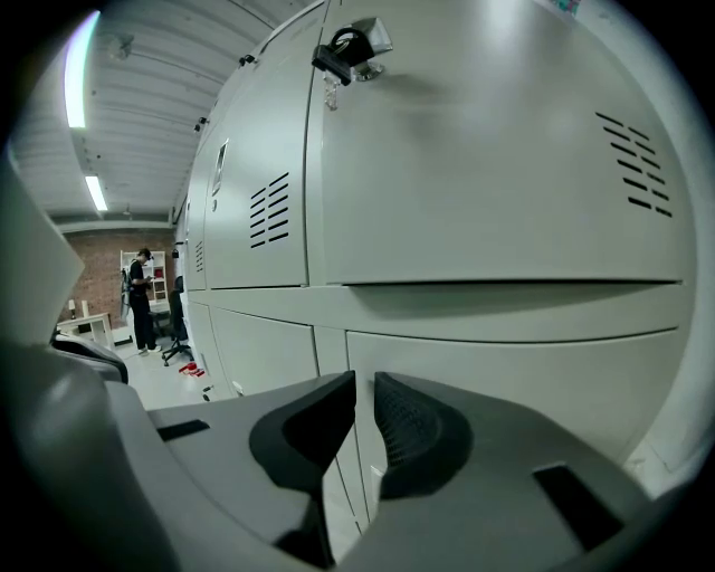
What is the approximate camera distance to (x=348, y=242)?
0.097m

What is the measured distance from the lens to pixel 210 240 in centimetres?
24.1

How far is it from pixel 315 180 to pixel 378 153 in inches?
2.38

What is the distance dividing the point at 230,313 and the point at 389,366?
9.47 inches

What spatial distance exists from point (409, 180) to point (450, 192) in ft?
0.072

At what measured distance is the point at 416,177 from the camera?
0.248 feet

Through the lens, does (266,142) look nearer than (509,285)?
No

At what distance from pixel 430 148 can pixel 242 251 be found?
0.697ft

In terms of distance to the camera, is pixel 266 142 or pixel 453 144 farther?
pixel 266 142

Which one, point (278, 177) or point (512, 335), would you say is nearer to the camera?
point (512, 335)

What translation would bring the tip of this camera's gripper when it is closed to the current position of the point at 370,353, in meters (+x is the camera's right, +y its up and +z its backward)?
(0.015, 0.006, -0.008)

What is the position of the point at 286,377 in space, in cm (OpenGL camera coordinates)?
(-8.1, -10.0, -16.7)

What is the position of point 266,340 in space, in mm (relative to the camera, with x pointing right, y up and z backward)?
(-106, -61, -175)

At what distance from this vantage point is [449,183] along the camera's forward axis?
0.070 metres

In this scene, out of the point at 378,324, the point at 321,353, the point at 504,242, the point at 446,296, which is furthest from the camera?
the point at 321,353

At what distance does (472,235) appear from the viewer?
0.227 ft

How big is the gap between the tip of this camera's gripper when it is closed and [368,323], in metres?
0.032

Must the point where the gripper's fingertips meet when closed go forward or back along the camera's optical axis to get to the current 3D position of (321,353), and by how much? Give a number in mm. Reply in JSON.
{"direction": "forward", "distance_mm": 30}

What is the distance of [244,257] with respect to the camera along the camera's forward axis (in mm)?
180

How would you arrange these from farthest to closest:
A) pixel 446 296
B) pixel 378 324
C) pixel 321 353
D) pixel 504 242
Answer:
pixel 321 353 > pixel 378 324 > pixel 446 296 > pixel 504 242

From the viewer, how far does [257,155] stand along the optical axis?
0.157 meters

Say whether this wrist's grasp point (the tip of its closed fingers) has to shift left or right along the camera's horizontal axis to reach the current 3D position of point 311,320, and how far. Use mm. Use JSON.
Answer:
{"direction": "left", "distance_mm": 33}

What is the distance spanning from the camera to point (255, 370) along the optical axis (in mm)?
203

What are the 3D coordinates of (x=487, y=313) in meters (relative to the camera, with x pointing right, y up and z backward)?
(0.069, -0.014, -0.078)

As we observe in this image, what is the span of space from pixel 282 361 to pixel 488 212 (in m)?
0.211

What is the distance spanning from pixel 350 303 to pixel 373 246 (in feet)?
0.148

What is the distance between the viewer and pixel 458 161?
6.6cm
